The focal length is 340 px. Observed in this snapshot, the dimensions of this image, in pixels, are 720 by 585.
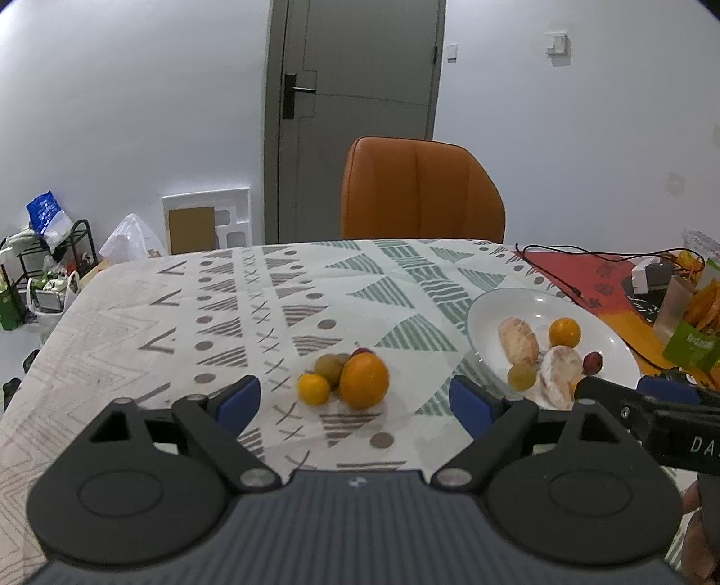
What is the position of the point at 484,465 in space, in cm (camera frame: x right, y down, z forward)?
(2.8, 3.6, 6.3)

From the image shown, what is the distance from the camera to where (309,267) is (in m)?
0.452

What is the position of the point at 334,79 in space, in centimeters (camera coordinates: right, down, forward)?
(-10.9, -107.7, 137.7)

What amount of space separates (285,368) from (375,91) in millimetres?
1631

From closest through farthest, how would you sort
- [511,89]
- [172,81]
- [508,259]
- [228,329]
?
[228,329]
[508,259]
[511,89]
[172,81]

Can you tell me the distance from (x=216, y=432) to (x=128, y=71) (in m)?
1.814

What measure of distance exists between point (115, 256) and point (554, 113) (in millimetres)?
1898

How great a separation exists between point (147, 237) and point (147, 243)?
36mm

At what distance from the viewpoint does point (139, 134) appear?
1.223 metres

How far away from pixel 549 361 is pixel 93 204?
1.946 m

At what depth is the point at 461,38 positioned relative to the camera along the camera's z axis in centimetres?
121.6

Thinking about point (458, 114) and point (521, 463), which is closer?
point (521, 463)

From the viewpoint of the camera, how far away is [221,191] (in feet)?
4.889

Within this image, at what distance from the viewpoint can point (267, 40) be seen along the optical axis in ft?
3.869

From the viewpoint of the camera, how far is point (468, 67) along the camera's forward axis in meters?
1.234

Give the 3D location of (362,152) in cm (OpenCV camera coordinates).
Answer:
(1.4, -33.8, 71.2)

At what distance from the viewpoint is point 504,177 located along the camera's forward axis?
119.9 cm

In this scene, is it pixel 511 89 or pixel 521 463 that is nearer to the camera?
pixel 521 463

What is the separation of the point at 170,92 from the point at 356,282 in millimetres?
1504

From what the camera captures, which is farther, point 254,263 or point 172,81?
point 172,81

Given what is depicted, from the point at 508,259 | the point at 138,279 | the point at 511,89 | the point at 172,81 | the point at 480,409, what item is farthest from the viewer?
the point at 172,81

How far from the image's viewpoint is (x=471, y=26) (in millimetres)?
1115

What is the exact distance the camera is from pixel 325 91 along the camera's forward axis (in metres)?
1.400
